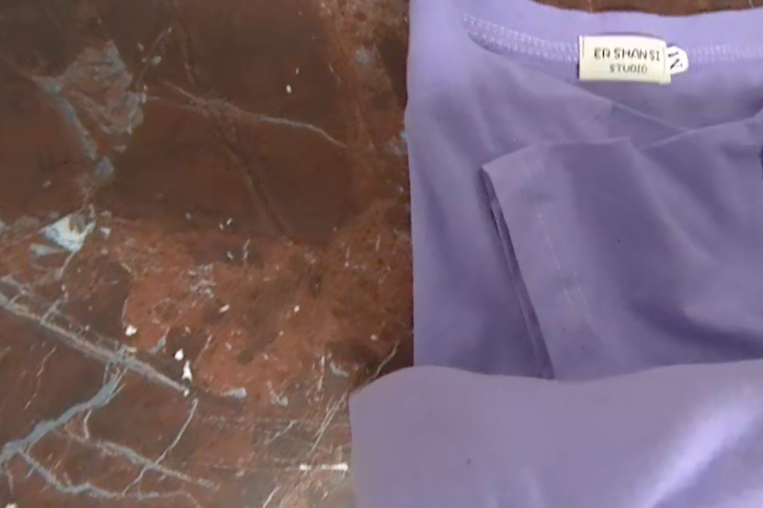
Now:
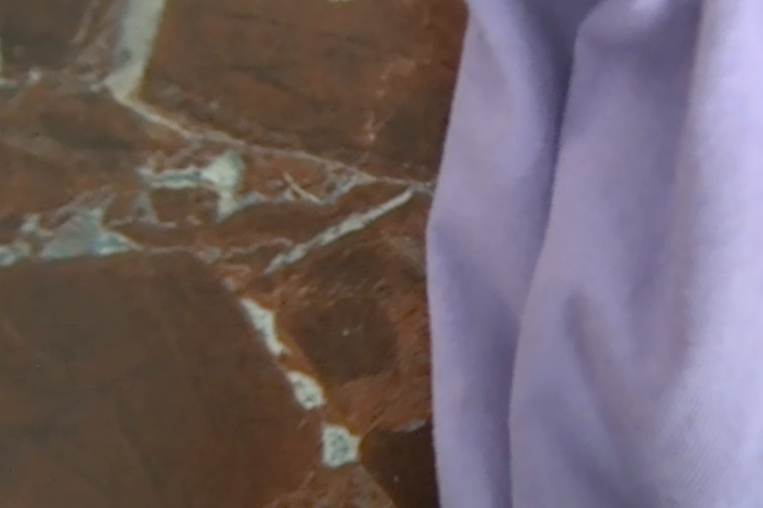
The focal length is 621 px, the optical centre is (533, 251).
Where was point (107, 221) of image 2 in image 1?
out of view
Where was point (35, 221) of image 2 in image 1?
out of view
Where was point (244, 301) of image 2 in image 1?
out of view
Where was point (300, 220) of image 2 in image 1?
out of view
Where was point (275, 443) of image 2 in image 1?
out of view
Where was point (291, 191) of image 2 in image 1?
out of view
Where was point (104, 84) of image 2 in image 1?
out of view
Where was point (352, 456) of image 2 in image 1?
out of view
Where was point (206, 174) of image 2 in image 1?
out of view
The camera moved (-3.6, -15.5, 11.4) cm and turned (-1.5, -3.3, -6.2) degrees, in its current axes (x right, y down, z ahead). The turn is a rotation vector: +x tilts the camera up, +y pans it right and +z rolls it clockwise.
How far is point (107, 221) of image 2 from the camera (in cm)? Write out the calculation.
Same point in image 1: out of view, so can't triangulate
Depth by eye ≈ 8.4 cm
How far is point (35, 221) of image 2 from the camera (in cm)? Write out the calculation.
Same point in image 1: out of view, so can't triangulate
Depth by eye ≈ 8.2 cm
